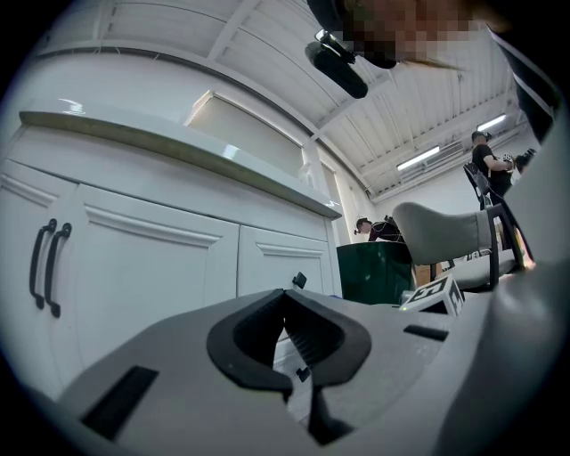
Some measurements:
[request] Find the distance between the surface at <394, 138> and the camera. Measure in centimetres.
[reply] The camera is 212.8 cm from the surface at <394, 138>.
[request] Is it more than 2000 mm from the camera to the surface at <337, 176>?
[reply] Yes
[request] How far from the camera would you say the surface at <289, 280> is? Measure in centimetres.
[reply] 28.6 cm, roughly.
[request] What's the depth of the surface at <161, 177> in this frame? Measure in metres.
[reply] Roughly 0.172 m from the viewpoint.
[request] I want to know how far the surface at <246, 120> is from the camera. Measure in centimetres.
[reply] It's about 144.6 cm away.
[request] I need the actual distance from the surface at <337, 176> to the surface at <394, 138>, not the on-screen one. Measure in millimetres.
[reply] 1606 mm or so.
